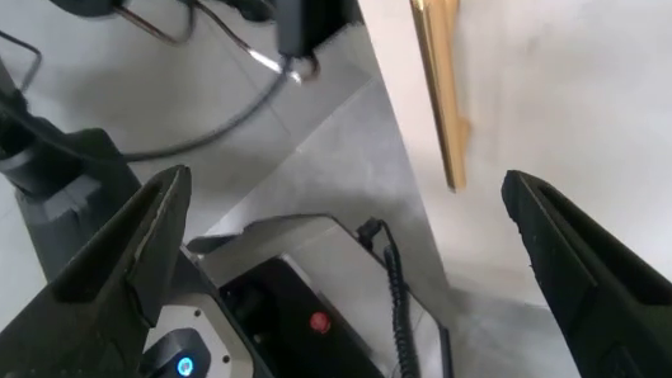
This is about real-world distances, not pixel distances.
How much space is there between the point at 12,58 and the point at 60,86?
7.0 centimetres

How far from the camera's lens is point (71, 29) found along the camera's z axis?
0.59m

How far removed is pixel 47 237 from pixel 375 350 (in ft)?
1.34

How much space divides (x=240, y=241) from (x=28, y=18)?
433 mm

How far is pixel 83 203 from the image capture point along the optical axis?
17.18 inches

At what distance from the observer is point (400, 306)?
545 mm

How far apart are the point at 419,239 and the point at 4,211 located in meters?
0.72

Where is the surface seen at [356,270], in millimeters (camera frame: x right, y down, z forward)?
(29, 118, 599)

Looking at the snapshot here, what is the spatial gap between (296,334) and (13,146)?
1.304 feet

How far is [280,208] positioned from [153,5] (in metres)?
0.50

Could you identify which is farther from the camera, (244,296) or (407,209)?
(407,209)

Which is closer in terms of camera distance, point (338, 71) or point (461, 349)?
point (461, 349)

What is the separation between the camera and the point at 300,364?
0.55m

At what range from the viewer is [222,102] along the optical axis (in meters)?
0.83

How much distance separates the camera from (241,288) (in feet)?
2.00

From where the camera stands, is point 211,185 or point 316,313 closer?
point 316,313

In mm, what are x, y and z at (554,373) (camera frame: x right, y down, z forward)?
(332, 281, 639)

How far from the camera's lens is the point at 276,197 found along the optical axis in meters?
1.00

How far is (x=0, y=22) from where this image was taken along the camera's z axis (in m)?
0.54

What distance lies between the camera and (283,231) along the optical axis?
65.0 centimetres

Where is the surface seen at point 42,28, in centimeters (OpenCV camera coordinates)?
(-41.7, -22.9, 57.1)
